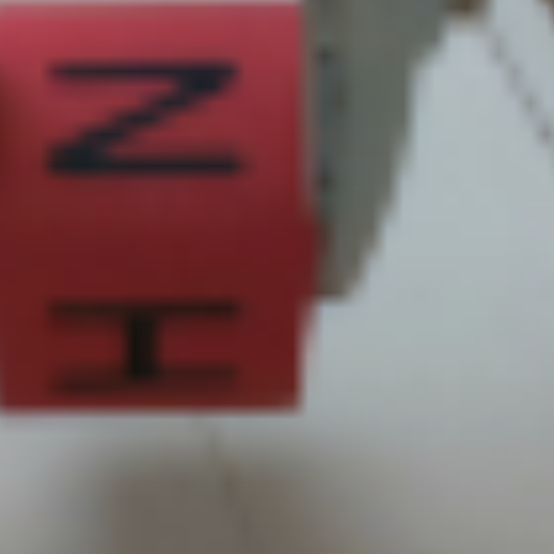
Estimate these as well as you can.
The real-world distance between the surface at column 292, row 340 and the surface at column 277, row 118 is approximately 28 millimeters.
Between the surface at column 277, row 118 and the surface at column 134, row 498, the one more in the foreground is the surface at column 277, row 118.
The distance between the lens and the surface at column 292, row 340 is 192 millimeters.
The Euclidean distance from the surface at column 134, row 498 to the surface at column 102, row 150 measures 76 millimeters.
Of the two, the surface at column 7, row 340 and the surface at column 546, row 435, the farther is the surface at column 546, row 435.
